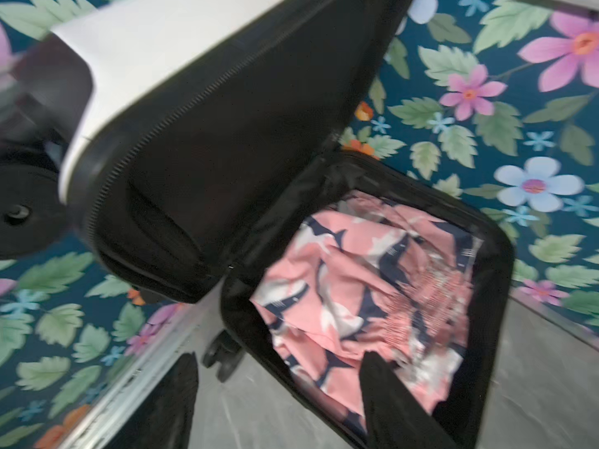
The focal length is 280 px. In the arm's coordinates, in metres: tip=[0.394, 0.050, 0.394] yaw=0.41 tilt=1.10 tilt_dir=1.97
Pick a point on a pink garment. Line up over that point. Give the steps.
Pink garment: pixel (367, 287)
Going straight down, the gripper lands at: (278, 413)
Offset right in the picture ≈ 0.119 m
Offset up in the picture ≈ 0.126 m
Picture right, in the arm's axes = (cos(yaw), sin(yaw)) = (cos(0.41), sin(0.41)) = (0.917, 0.399)
Picture up, in the arm's axes = (-sin(yaw), cos(yaw)) = (-0.399, 0.917)
Move = offset right × picture right + offset up × picture up = 0.119 × (0.917, 0.399) + 0.126 × (-0.399, 0.917) = (0.059, 0.163) m
New position = tip + move = (0.394, 0.050) + (0.059, 0.163) = (0.453, 0.213) m
Distance to move = √(0.059² + 0.163²) = 0.173 m
Already lined up (within 0.02 m)? 0.173 ≥ 0.02, so no
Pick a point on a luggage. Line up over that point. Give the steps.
Luggage: pixel (194, 184)
Going straight down, the gripper lands at: (278, 413)
Offset right in the picture ≈ -0.071 m
Offset up in the picture ≈ 0.140 m
Picture right, in the arm's axes = (cos(yaw), sin(yaw)) = (cos(0.41), sin(0.41)) = (0.917, 0.399)
Picture up, in the arm's axes = (-sin(yaw), cos(yaw)) = (-0.399, 0.917)
Move = offset right × picture right + offset up × picture up = -0.071 × (0.917, 0.399) + 0.140 × (-0.399, 0.917) = (-0.121, 0.100) m
New position = tip + move = (0.394, 0.050) + (-0.121, 0.100) = (0.273, 0.150) m
Distance to move = √((-0.121)² + 0.100²) = 0.157 m
Already lined up (within 0.02 m)? 0.157 ≥ 0.02, so no
